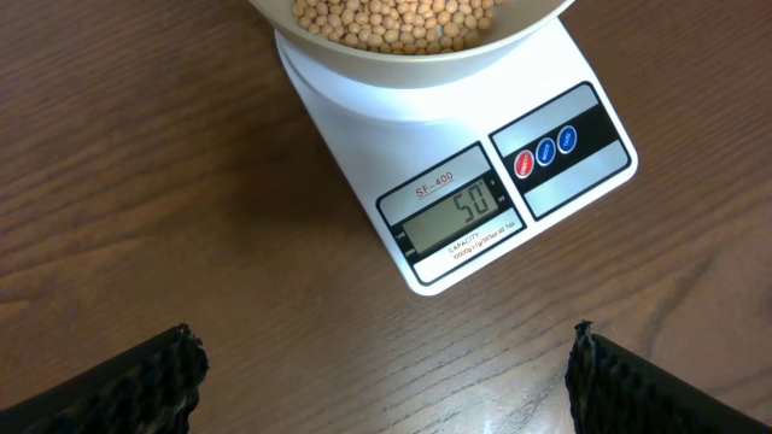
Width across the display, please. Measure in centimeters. 2
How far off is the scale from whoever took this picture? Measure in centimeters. 21
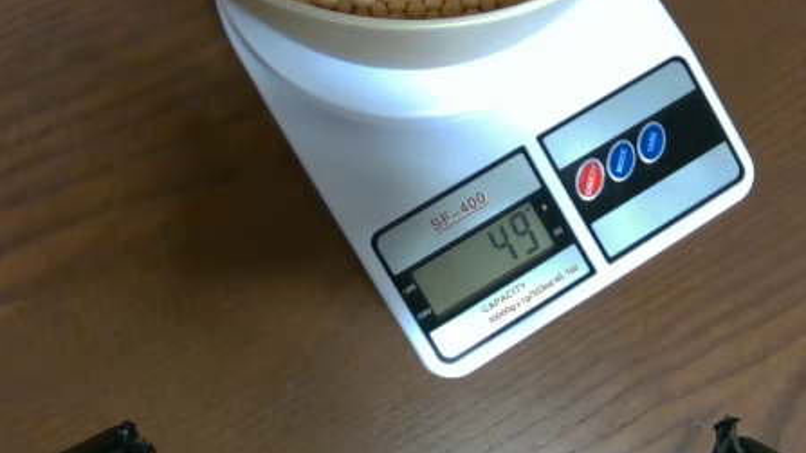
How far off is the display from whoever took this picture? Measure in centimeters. 22
